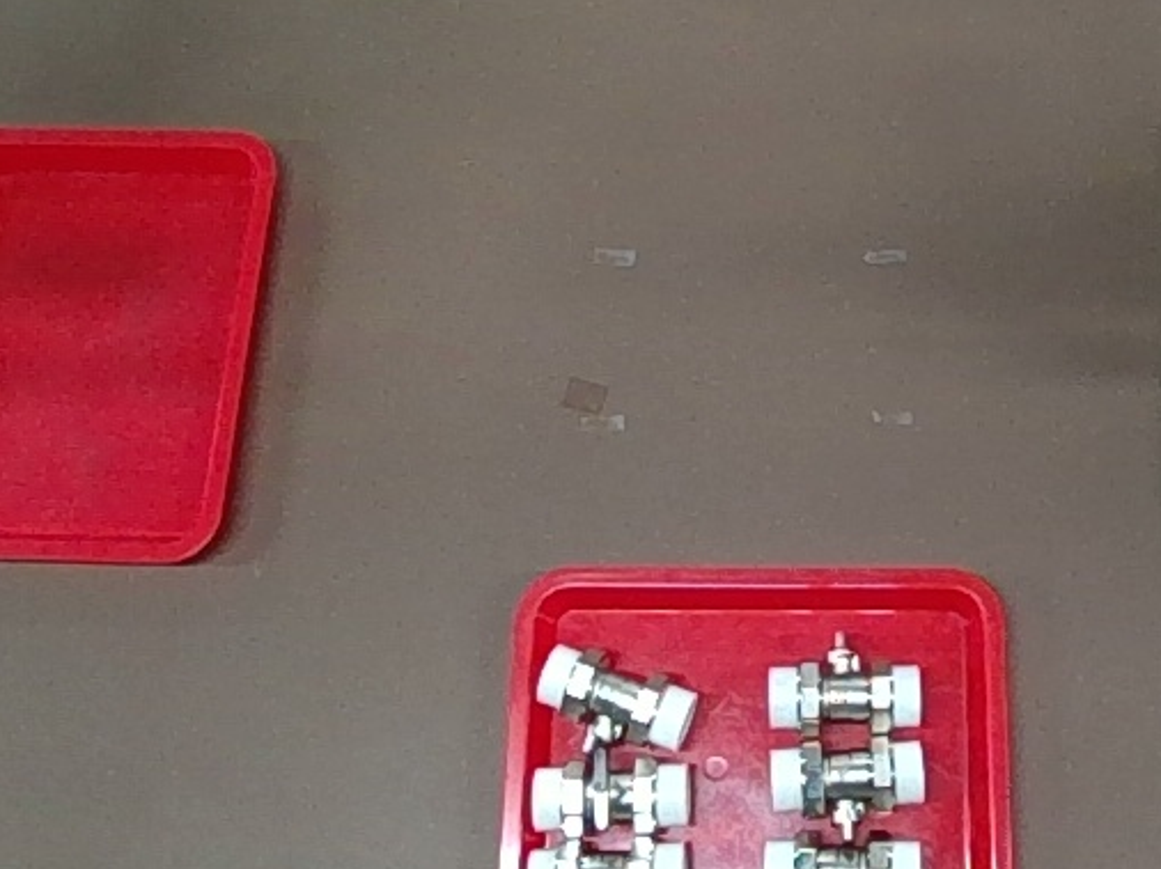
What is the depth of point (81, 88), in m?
1.196
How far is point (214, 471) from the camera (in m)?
1.072
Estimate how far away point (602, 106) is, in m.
1.191
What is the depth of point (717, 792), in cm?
101.8
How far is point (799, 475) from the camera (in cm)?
108.9
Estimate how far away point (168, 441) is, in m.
1.098
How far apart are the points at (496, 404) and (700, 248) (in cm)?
19.4
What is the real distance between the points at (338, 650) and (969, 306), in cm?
52.1
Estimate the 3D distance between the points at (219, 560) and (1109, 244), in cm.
69.7
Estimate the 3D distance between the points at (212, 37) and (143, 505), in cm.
38.9
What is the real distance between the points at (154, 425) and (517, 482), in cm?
27.2
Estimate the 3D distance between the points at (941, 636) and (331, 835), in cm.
43.6
